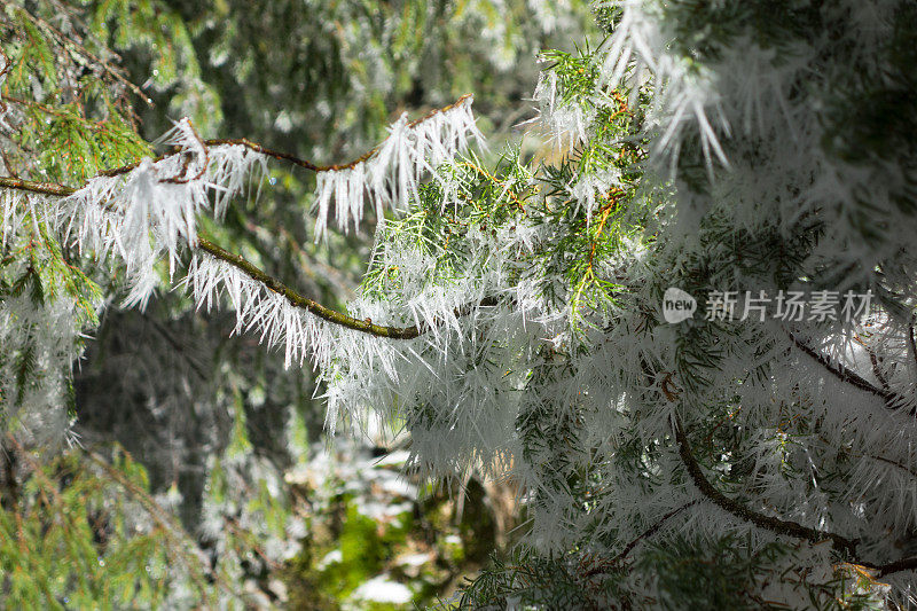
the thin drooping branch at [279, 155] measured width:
0.4 cm
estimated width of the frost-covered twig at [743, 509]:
0.6 cm
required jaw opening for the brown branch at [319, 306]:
0.7 cm
